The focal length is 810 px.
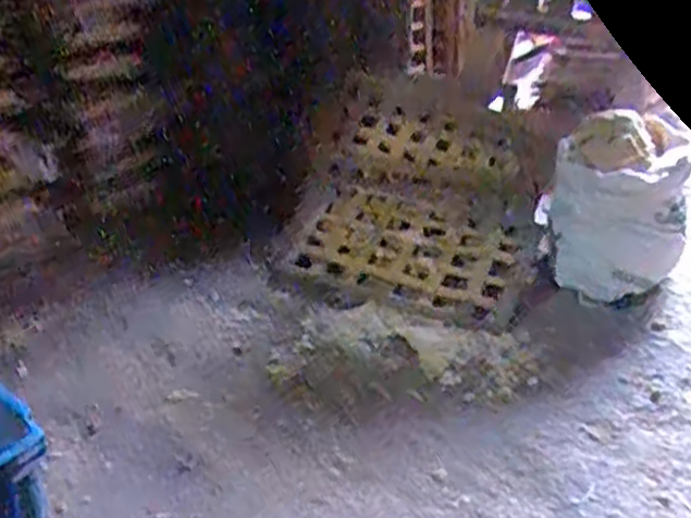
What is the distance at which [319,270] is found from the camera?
1744mm

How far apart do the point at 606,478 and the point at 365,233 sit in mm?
773

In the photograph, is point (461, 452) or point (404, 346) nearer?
point (461, 452)

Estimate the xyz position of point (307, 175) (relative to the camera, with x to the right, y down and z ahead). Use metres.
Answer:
(-0.087, -0.189, 1.847)

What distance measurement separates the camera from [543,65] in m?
2.404

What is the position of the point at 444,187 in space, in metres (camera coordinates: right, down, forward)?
(0.228, -0.165, 1.890)

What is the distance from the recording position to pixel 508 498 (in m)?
1.192

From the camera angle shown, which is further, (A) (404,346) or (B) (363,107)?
(B) (363,107)

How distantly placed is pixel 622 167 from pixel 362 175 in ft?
1.863

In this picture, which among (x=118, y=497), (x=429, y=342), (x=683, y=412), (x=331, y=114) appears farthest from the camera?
(x=331, y=114)

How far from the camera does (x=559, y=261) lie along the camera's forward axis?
1.696 meters

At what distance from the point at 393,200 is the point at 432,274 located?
22.1 cm

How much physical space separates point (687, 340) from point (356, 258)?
669mm

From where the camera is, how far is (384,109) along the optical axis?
188.7 centimetres

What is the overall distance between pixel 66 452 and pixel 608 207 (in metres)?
1.126

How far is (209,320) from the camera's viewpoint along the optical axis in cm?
157.6

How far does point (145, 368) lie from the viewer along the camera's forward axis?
142.7 cm

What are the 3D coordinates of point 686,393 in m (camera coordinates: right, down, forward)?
(0.580, 0.229, 1.420)

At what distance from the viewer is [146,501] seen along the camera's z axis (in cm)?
116.8

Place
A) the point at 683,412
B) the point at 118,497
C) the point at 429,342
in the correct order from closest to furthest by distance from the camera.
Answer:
the point at 118,497, the point at 683,412, the point at 429,342

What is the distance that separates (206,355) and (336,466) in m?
0.368

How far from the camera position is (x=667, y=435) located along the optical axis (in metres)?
1.313
